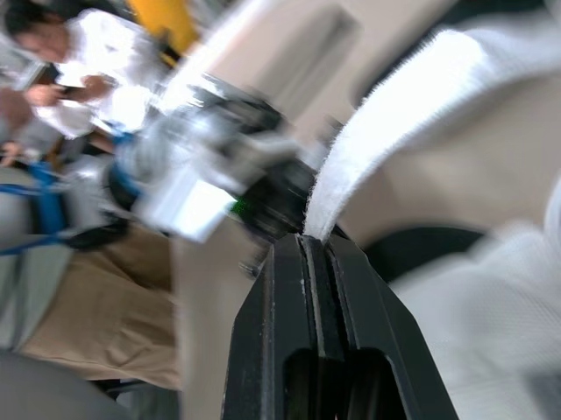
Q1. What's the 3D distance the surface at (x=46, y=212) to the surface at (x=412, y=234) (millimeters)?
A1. The distance is about 314 mm.

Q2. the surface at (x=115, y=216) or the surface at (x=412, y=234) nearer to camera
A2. The nearer one is the surface at (x=412, y=234).

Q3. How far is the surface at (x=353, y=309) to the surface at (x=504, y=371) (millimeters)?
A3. Best guess: 146 mm.

